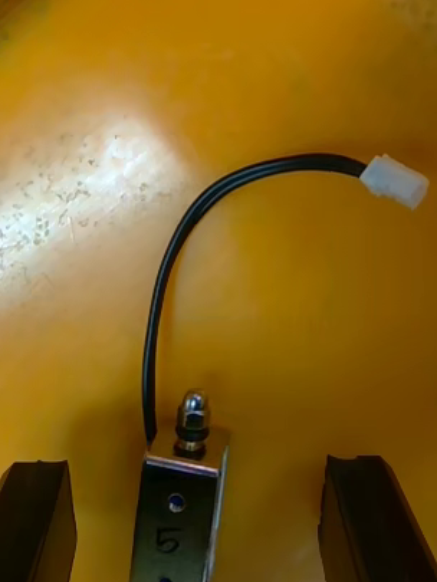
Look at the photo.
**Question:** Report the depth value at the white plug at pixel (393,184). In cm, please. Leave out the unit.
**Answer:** 8.6

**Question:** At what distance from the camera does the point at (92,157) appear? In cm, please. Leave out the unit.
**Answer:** 10.3

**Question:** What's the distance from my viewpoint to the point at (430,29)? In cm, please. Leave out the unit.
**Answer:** 9.5

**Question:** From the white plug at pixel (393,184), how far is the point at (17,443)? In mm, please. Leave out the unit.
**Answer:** 87

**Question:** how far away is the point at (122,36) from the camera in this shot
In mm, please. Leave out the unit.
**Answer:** 98

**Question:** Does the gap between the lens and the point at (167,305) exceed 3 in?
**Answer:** yes

